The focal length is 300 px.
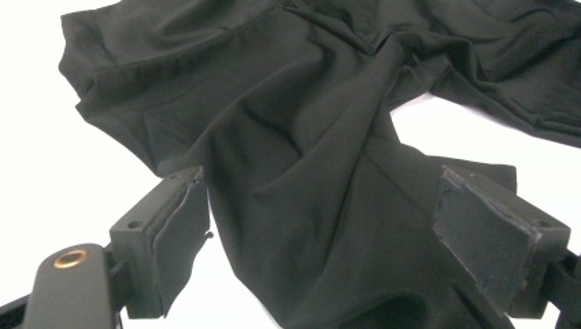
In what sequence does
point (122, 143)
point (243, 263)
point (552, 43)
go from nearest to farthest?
point (243, 263) → point (122, 143) → point (552, 43)

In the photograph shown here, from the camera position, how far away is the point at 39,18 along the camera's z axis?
0.253 metres

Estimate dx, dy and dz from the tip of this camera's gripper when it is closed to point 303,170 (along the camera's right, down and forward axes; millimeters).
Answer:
(-2, -4, 52)

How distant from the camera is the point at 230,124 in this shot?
0.568 ft

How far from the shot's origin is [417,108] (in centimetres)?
22.1

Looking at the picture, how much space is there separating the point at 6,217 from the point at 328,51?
23.4 centimetres

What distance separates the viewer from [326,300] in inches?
4.71

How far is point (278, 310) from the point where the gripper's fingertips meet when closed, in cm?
6.2

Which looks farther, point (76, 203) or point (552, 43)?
point (552, 43)

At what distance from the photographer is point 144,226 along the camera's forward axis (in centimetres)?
6.6

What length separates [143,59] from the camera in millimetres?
215

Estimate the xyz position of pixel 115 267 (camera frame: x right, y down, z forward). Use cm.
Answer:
(-3.8, 2.2, 6.3)

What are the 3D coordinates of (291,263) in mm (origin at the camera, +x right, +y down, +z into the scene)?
(0, 45, 136)

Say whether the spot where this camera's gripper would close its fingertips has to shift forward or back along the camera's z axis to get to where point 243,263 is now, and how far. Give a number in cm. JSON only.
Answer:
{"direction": "forward", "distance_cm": 3.9}

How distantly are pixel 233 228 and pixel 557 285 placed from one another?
0.428 ft

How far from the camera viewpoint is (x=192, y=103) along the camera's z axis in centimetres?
20.5

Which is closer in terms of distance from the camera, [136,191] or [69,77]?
[136,191]

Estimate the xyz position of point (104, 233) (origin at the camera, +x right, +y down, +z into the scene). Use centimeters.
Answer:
(-9.9, 3.7, 15.8)

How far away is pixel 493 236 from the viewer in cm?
6.9

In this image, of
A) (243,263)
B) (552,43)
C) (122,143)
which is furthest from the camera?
(552,43)

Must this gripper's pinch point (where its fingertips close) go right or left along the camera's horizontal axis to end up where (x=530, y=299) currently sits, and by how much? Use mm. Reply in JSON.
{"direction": "right", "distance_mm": 42}

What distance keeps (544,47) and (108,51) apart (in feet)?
1.170

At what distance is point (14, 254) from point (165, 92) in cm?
12.4

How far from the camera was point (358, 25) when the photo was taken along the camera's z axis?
266 millimetres

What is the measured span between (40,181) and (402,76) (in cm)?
24.7

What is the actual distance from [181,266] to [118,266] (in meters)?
0.019

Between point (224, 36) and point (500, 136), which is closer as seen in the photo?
point (500, 136)
